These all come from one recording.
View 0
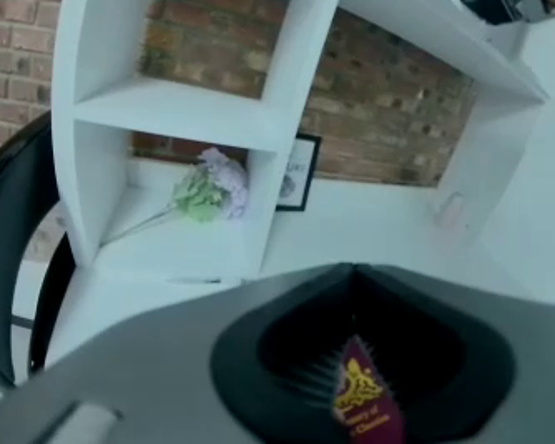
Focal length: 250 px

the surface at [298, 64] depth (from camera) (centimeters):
28
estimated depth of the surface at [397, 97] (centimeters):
61
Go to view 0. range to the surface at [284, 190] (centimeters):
63
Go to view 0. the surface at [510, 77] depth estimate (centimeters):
34
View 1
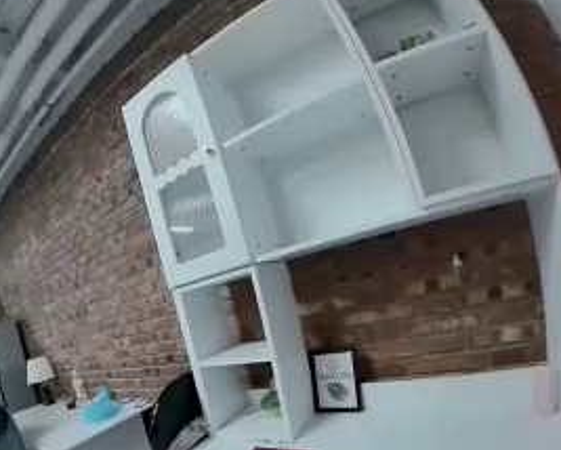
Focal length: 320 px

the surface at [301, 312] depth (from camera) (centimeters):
110
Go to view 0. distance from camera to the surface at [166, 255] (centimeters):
45
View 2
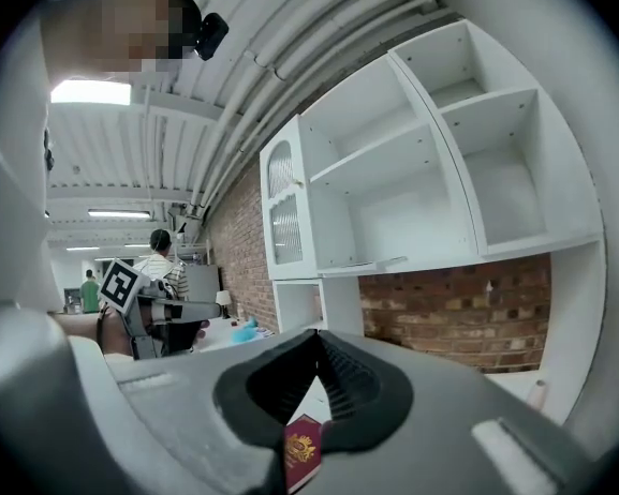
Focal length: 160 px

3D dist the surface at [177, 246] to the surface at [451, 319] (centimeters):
367
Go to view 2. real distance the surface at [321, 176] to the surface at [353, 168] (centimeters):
10
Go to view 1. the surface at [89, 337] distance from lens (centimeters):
156
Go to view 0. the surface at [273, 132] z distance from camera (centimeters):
34
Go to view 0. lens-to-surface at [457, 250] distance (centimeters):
65
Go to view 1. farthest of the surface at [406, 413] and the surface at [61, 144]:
surface at [61, 144]
